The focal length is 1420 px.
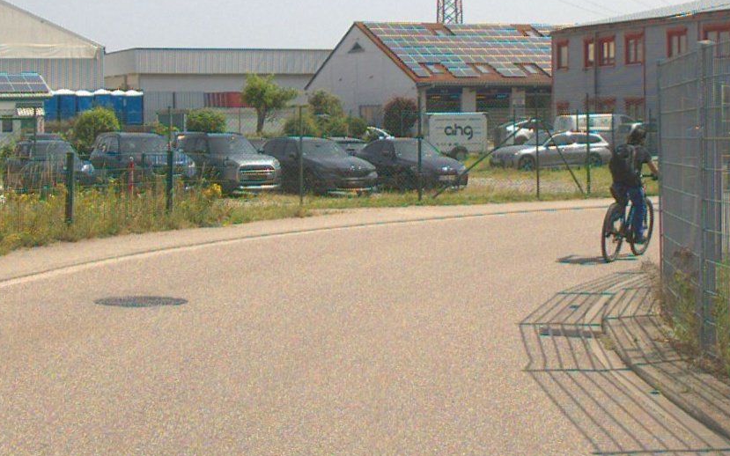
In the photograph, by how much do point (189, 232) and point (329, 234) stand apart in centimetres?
214

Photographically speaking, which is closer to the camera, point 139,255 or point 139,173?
point 139,255

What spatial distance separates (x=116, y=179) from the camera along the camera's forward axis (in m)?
21.7

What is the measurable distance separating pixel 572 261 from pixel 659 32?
5833cm

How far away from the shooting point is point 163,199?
21534 mm

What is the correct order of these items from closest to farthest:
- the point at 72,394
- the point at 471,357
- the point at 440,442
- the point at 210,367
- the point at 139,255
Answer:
1. the point at 440,442
2. the point at 72,394
3. the point at 210,367
4. the point at 471,357
5. the point at 139,255

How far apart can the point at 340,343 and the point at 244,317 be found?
1.53 metres

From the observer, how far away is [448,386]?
29.0 ft

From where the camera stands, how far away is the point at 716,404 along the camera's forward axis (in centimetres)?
830

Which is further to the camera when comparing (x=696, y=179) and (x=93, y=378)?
(x=696, y=179)

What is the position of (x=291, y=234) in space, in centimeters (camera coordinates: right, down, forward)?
(-107, 9, 2052)

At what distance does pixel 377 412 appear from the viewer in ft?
26.1

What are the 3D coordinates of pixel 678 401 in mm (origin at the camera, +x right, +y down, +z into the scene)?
(1838, 970, 8552)

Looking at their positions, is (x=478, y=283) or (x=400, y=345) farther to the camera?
(x=478, y=283)

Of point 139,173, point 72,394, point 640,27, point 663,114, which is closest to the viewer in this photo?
point 72,394

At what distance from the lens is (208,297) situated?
13352mm

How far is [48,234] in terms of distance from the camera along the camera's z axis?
17800 mm

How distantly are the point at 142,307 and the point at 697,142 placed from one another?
4953mm

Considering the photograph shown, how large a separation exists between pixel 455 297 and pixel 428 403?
5.52 m

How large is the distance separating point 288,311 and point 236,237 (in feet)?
24.3

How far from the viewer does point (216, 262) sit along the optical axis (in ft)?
54.1

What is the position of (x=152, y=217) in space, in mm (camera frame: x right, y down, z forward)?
(-3056, -132, 20335)

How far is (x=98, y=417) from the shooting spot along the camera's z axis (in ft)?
25.3
